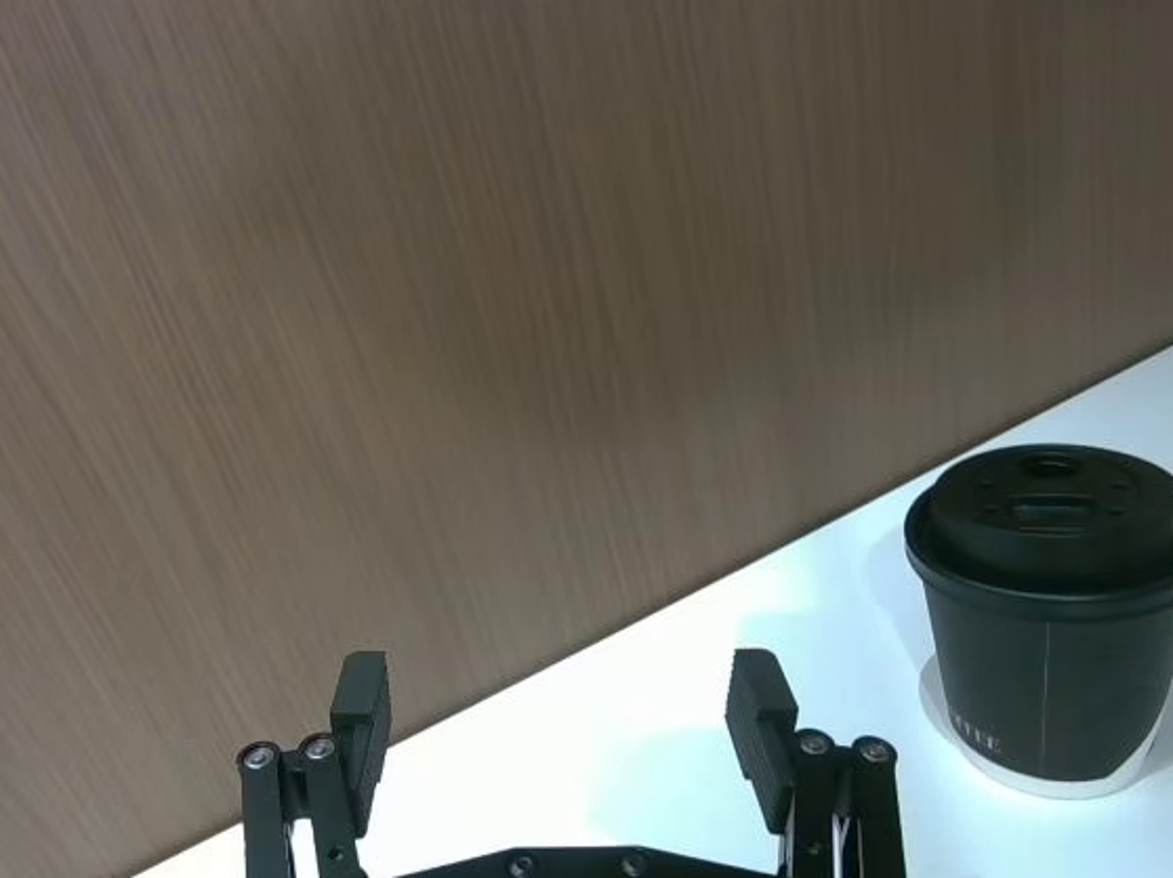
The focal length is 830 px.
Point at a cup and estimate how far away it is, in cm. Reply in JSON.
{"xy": [1060, 610], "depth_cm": 24.2}
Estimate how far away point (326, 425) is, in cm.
35.6
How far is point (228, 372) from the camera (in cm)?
33.3
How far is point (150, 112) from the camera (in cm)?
29.5
